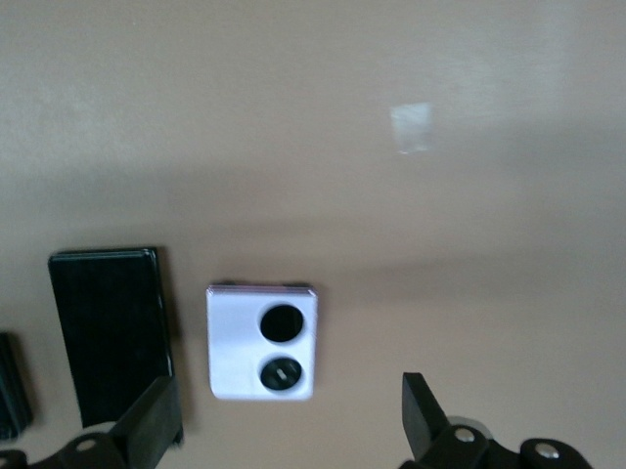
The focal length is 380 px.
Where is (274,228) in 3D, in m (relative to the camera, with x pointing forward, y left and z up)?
(0.264, 0.029, 0.007)

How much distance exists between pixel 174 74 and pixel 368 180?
14.0 cm

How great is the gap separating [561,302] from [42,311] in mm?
388

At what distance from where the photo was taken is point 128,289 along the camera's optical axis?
26.0 cm

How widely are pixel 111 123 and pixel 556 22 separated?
0.288 m

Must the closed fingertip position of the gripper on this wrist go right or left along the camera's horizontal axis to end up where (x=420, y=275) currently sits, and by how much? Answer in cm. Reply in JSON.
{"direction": "right", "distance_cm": 8.6}

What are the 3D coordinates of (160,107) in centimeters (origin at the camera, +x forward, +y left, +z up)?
(23.9, 9.8, 8.3)

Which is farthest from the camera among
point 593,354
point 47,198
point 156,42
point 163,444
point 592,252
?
point 593,354

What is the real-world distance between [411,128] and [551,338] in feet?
0.657

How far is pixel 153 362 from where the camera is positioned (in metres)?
0.274

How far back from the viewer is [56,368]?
287 millimetres

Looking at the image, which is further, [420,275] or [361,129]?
[420,275]

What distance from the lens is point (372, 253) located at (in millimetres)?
272

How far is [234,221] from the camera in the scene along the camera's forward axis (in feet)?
0.859

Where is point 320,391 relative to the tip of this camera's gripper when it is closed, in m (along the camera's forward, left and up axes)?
(0.137, -0.014, -0.059)

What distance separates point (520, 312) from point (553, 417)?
0.352ft

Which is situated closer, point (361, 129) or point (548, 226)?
point (361, 129)

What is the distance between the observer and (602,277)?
28.4cm

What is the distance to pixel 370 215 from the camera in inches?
10.40

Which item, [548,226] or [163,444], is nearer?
[163,444]

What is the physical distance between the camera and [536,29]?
0.236 meters

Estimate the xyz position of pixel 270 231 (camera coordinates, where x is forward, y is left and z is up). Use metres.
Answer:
(0.265, 0.032, 0.005)

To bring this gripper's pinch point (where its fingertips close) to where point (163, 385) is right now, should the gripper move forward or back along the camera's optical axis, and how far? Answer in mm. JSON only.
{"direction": "back", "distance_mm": 25}

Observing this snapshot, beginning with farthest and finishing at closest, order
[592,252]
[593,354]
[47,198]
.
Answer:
[593,354], [592,252], [47,198]

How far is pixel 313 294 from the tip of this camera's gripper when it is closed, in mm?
109

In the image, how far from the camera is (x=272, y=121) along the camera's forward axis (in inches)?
9.63

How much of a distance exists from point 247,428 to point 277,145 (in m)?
0.227
